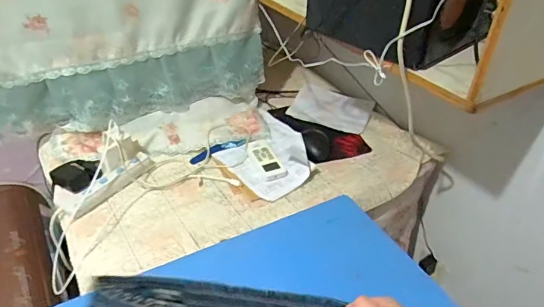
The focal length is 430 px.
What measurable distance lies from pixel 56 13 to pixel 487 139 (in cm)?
96.4

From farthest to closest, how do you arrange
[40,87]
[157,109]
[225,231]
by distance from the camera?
1. [157,109]
2. [40,87]
3. [225,231]

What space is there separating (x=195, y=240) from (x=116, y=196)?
212 mm

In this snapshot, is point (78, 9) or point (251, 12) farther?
point (251, 12)

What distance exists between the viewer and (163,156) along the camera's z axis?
1.027 meters

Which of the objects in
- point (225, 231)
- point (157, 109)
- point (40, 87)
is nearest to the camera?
point (225, 231)

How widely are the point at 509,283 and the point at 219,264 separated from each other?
0.711 meters

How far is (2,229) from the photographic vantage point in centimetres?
122.0

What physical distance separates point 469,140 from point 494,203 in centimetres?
16.5

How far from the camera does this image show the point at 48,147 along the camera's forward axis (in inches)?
39.74

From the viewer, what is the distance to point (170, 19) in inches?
38.84

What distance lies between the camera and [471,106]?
0.633 meters

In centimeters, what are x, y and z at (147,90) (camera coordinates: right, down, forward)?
(-30.5, -15.4, 106.2)

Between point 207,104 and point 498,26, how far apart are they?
75.1cm

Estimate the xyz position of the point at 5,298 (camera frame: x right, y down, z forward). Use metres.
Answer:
(-0.681, 0.368, 1.092)

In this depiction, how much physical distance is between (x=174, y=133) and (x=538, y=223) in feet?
2.754

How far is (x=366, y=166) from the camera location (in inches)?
40.37

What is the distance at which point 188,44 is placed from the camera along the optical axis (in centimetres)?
103.6

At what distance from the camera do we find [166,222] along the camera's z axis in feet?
2.841

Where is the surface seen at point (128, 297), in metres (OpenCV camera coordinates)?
(-0.176, 0.176, 0.527)

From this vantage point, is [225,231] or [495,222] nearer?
[225,231]

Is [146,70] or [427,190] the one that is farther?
[427,190]

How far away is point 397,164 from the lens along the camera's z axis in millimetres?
996
